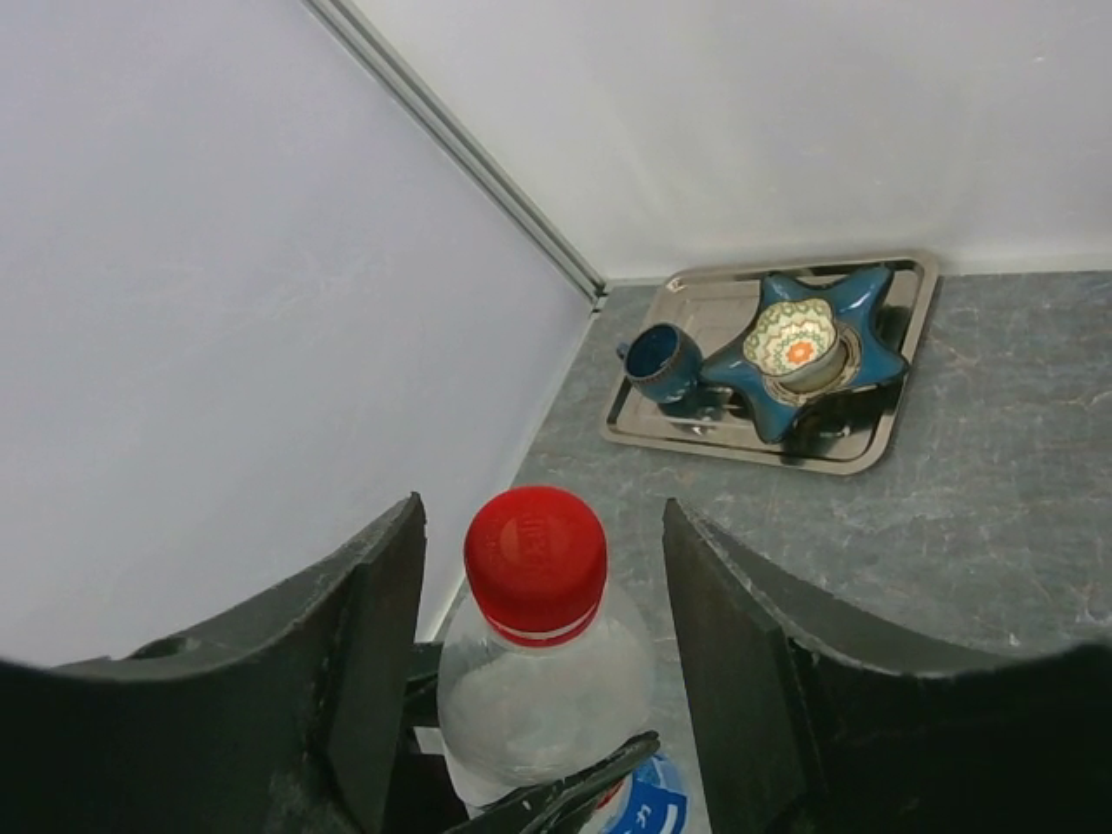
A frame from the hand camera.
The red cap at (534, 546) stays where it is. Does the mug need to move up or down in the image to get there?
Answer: Down.
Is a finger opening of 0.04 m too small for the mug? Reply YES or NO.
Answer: YES.
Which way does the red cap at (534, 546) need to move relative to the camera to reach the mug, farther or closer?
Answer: Farther.
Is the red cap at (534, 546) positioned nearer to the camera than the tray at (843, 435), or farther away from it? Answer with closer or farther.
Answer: Closer.
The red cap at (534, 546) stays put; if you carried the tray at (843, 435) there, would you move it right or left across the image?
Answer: Left.
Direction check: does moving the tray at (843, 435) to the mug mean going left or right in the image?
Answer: Left.
